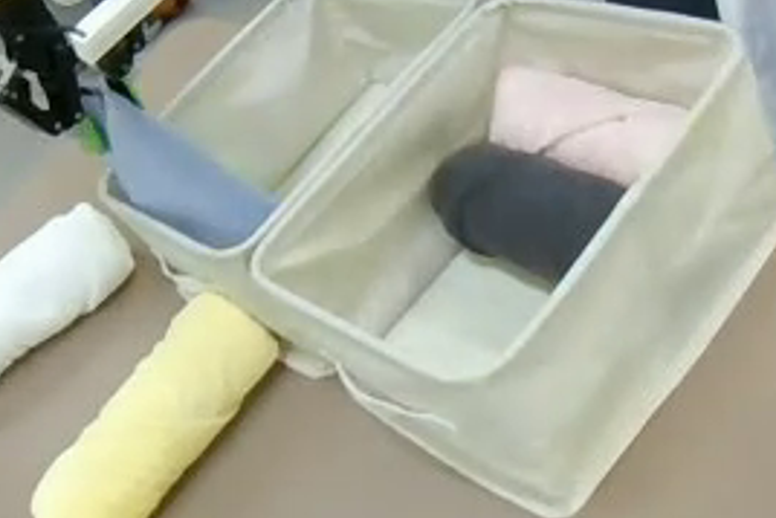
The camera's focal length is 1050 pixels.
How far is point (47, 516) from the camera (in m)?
0.72
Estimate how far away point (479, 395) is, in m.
0.53
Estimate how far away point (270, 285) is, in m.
0.64
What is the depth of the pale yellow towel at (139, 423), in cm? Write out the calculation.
Actual size ~ 7.3 cm
Edge pixels: (111, 400), (190, 464)
Apparent size = sqrt((190 - 111)**2 + (464 - 400)**2) = 102 px
Depth = focal length * actual size / apparent size = 1050 * 7.3 / 102 = 75.1 cm
